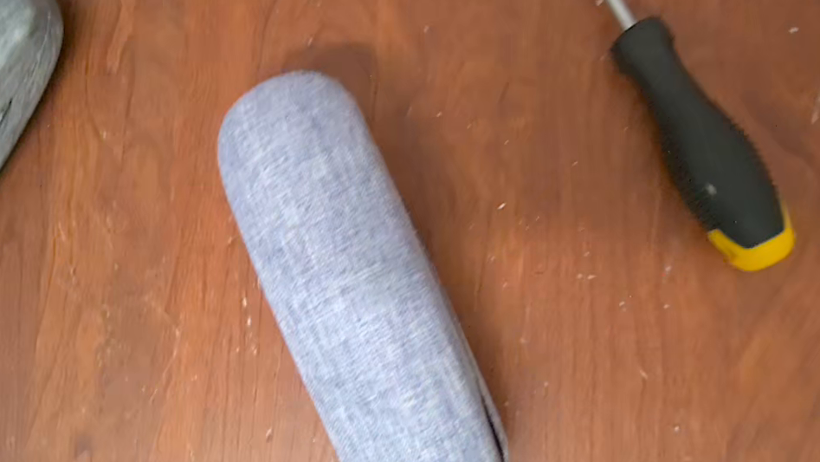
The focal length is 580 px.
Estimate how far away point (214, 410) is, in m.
0.238
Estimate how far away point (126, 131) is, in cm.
25.4
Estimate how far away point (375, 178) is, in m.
0.199
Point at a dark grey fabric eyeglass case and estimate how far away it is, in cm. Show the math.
Pixel: (372, 335)
Endpoints: (290, 350), (439, 283)
Size in the image = sqrt((439 - 290)^2 + (350 - 283)^2) = 163 px
Actual size ≈ 5.6 cm
Distance = focal length * actual size / size in the image = 580 * 5.6 / 163 = 19.9 cm
